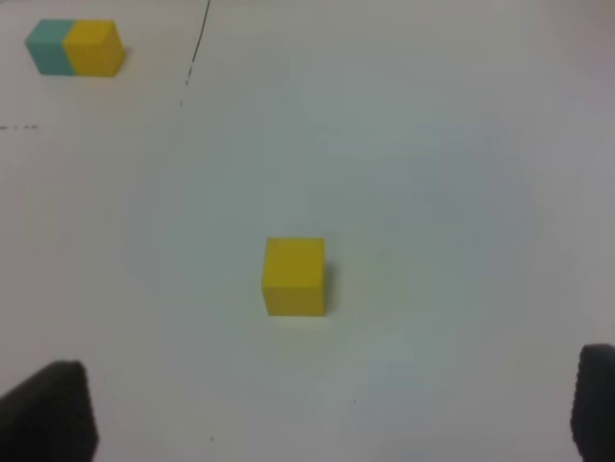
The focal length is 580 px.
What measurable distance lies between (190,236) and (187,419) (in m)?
0.150

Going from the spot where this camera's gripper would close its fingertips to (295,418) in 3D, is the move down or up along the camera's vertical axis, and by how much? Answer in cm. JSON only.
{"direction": "down", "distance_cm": 8.3}

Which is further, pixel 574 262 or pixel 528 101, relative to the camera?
pixel 528 101

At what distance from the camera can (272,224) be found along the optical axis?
0.462 m

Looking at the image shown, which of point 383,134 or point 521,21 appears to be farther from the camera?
point 521,21

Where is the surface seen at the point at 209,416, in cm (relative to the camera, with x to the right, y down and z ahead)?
(-6.0, 11.4, 36.5)

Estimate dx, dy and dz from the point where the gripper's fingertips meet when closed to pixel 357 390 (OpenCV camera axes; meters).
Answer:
(0.029, 0.068, 0.248)

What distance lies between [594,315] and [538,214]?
0.091m

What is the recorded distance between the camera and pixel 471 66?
56.9cm

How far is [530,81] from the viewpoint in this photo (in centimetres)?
54.6

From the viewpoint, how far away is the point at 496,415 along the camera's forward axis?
0.351 m

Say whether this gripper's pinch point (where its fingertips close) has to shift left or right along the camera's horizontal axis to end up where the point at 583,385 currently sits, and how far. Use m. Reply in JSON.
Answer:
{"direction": "right", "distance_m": 0.050}

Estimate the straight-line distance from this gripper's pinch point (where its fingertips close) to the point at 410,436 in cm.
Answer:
25.1

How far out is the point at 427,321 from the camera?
39.5 cm

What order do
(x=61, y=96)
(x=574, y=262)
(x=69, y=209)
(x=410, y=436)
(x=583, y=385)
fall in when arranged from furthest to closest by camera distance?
1. (x=61, y=96)
2. (x=69, y=209)
3. (x=574, y=262)
4. (x=410, y=436)
5. (x=583, y=385)

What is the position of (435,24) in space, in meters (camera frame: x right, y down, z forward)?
(0.138, -0.223, 0.620)

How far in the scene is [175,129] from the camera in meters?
0.545

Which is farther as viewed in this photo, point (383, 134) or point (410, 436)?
point (383, 134)

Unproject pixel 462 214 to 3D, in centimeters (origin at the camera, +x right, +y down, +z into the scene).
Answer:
(12.2, -1.6, 45.2)

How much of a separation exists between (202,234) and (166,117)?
0.155 m

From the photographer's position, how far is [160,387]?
381mm

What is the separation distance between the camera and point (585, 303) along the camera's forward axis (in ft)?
1.290

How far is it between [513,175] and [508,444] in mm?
221

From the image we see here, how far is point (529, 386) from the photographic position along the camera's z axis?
36.0 centimetres

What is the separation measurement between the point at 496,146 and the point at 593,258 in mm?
128

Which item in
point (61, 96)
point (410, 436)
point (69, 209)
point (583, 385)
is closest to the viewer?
point (583, 385)

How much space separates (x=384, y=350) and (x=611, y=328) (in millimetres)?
147
